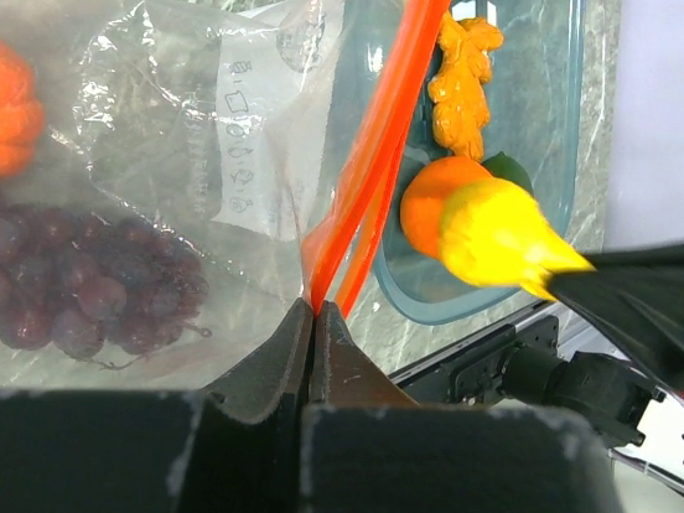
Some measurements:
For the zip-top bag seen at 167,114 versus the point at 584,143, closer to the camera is the zip-top bag seen at 167,114.
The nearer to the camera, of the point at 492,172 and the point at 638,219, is the point at 492,172.
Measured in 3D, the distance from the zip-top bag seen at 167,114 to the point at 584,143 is 51.6 cm.
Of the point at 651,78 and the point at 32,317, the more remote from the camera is the point at 651,78.
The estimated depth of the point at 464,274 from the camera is 28.6 cm.
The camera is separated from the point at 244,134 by 32.4 cm.
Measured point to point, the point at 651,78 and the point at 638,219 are 19.2 cm apart.
